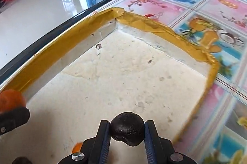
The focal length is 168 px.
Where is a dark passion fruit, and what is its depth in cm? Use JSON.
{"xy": [127, 129], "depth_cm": 11.3}
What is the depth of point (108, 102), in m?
0.203
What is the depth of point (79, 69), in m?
0.237
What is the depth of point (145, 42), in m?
0.250
